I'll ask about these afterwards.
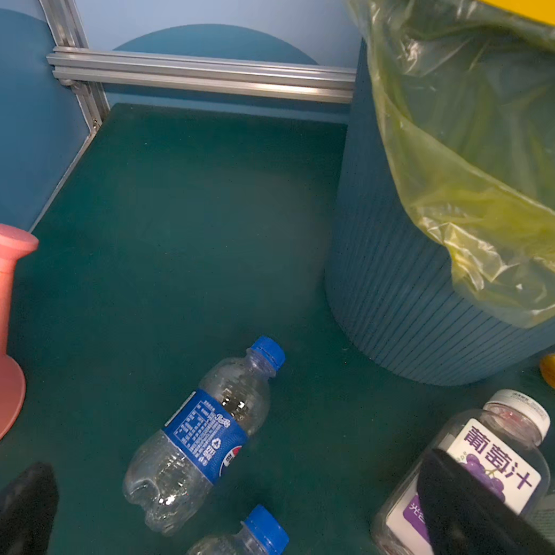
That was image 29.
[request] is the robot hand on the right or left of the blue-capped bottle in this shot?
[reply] right
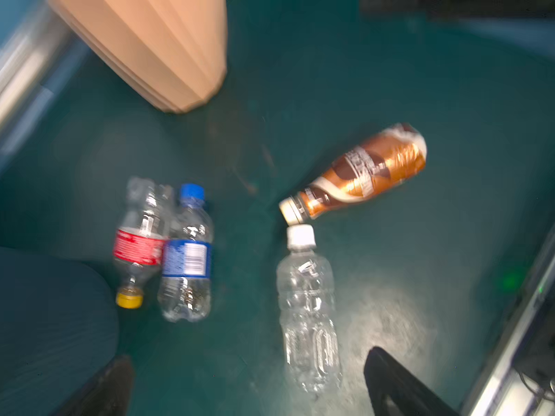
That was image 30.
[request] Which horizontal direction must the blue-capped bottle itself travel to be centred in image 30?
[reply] right
